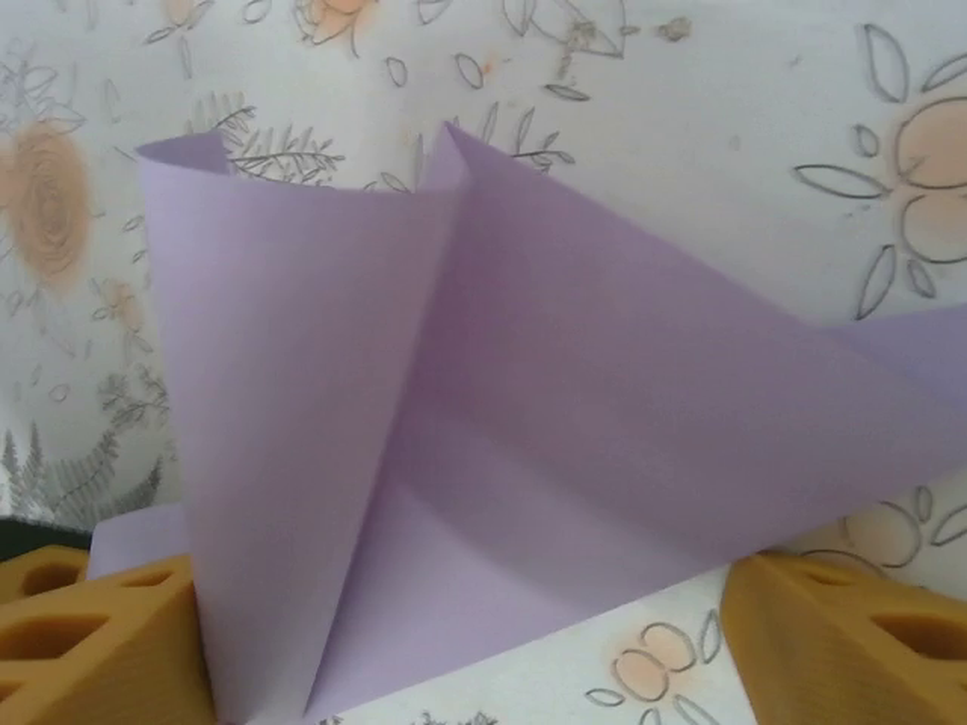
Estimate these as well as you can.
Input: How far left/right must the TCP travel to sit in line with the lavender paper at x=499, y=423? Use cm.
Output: right by 0.2
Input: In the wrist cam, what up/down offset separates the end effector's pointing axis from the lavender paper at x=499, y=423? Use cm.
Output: up by 1.7
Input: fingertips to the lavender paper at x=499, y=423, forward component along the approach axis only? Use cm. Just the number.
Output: 1.8
